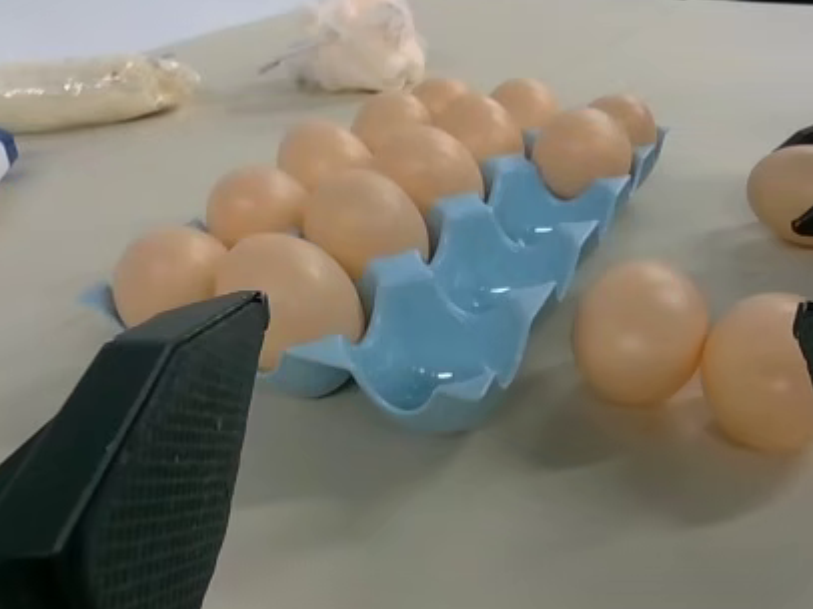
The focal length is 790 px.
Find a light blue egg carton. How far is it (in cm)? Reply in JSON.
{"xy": [435, 361], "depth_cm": 22.6}
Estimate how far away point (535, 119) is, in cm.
38.1
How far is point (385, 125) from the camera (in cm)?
36.7
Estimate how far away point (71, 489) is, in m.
0.060
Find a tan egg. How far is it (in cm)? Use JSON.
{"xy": [641, 325], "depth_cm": 21.6}
